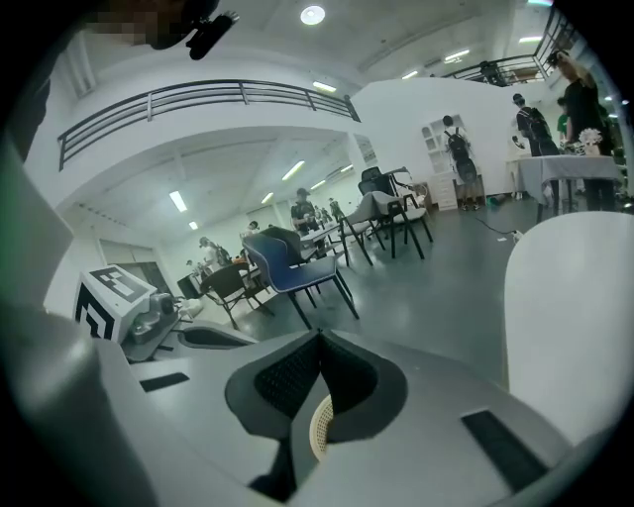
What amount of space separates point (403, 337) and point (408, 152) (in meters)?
4.13

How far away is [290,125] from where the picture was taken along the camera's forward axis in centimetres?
210.9

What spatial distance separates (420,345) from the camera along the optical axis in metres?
0.65

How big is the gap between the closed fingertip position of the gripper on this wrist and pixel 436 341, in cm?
92.0

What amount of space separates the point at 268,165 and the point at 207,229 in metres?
3.45

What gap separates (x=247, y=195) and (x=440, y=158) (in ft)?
18.90

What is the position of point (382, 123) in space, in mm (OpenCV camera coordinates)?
(1666, -3484, 3035)

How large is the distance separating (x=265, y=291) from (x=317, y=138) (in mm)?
3431

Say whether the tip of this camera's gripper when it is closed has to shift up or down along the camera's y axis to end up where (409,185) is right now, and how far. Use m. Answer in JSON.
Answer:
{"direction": "up", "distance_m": 1.399}

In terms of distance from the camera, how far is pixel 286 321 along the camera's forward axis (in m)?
1.36

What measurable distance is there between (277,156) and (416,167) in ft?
11.46

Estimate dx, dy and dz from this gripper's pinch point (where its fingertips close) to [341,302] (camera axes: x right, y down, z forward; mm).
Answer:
(201, 386, 1215)

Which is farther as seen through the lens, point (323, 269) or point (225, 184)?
point (225, 184)

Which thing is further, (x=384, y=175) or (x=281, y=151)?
(x=281, y=151)

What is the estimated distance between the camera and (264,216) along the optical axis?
5.50 metres

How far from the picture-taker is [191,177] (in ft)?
7.85

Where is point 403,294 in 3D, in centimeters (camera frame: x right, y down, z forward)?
(66.6, 32.0, 108.1)

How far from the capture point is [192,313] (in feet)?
11.04

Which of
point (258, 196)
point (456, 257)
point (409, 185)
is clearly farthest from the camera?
point (258, 196)

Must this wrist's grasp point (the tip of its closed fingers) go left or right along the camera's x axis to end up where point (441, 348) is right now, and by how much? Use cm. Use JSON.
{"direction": "right", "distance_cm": 63.6}

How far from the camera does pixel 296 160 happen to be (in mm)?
3961

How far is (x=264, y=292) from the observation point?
2.25 metres

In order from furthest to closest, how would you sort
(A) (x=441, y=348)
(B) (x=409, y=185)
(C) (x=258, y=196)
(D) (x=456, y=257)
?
(C) (x=258, y=196) → (B) (x=409, y=185) → (D) (x=456, y=257) → (A) (x=441, y=348)

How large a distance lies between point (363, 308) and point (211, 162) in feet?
11.86

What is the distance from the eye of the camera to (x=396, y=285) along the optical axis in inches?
47.84

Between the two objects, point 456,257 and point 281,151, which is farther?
point 281,151

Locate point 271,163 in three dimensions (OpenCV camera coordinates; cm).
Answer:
(-130.2, -245.7, 358.8)
